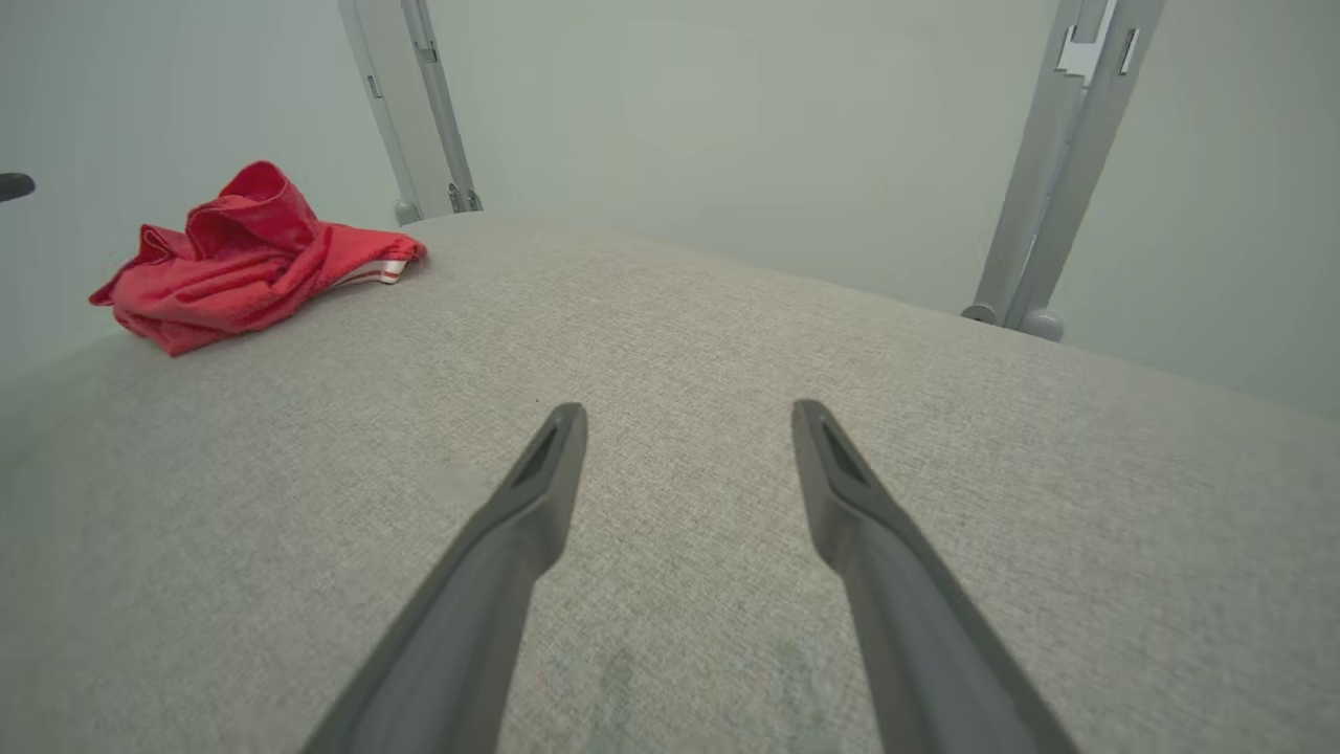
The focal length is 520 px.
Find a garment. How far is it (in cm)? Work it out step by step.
Location: (247, 257)
Endpoints: (226, 185), (275, 324)
Size in pixels = √((275 − 226)² + (324 − 185)²) = 147 px
Actual size ≈ 9.8 cm
Depth = focal length × actual size ÷ size in pixels = 520 × 9.8 ÷ 147 = 34.7 cm
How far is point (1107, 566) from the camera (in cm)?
15.5
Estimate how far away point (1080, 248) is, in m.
0.46
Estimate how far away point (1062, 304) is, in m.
0.48
